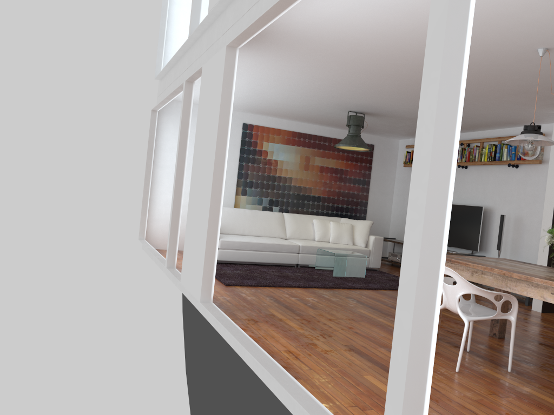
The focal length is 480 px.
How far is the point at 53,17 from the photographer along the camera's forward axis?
25.6ft

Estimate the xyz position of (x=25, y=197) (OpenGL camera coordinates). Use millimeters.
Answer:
(-4128, 164, -7881)

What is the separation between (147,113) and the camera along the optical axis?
9.32m

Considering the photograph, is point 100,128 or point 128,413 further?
point 100,128

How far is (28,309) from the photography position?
742cm

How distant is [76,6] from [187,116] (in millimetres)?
4246

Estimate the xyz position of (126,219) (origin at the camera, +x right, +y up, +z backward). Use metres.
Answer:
(-2.85, -0.23, -9.08)

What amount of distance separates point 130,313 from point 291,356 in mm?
5940

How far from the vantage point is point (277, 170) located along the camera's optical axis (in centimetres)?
878

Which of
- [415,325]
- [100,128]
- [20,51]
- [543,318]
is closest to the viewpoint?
[415,325]

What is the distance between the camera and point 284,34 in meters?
4.20

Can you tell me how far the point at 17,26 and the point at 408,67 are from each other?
6153mm

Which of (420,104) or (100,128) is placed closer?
(420,104)

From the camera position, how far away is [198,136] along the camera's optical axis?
176 inches

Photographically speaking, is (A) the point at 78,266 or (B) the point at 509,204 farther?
(A) the point at 78,266

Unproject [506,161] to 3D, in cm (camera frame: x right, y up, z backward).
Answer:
(341, 68, -713)

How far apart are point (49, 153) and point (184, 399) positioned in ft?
15.6

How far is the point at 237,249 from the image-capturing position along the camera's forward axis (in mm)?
7082

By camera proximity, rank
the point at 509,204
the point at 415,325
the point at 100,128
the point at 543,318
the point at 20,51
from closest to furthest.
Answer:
the point at 415,325 → the point at 543,318 → the point at 509,204 → the point at 20,51 → the point at 100,128

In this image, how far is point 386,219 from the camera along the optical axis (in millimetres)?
9786

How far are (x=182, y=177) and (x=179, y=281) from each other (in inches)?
49.4

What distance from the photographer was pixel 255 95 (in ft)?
22.6

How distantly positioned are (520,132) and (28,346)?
314 inches
